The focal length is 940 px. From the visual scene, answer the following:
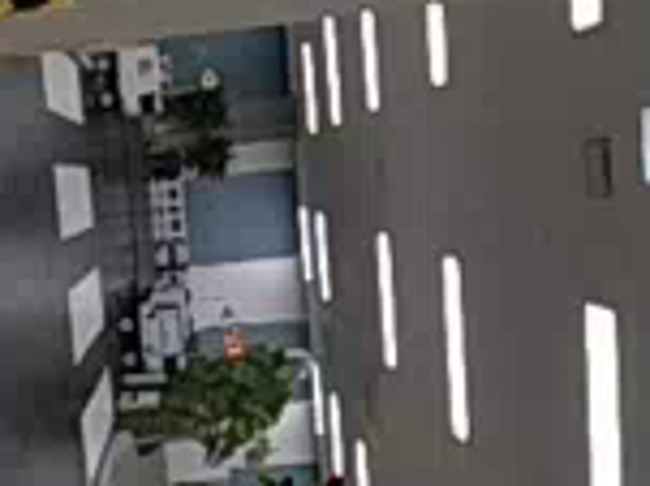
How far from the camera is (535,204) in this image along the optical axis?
5124mm

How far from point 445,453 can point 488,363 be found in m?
1.489

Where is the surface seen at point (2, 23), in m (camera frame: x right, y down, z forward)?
(-0.814, -0.563, 2.283)

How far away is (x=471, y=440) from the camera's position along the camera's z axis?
21.860ft

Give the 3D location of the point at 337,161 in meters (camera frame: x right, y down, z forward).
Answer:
(0.069, -0.730, 8.713)

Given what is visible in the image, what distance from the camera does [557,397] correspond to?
5068 millimetres

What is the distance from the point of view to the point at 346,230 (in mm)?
8725

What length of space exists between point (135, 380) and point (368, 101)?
130.58 inches

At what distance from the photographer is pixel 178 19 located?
2592 millimetres

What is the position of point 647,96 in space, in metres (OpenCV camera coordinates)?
(1.161, -0.539, 3.880)

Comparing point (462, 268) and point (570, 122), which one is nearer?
point (570, 122)

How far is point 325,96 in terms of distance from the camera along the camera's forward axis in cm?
868.7

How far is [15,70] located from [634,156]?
337.0 cm

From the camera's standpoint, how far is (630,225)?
13.443ft

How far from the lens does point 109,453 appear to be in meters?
7.617

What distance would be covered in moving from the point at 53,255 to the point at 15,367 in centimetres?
154.4

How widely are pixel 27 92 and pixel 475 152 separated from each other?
110.49 inches

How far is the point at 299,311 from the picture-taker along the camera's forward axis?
917.8cm

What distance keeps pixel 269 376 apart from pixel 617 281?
197.47 inches
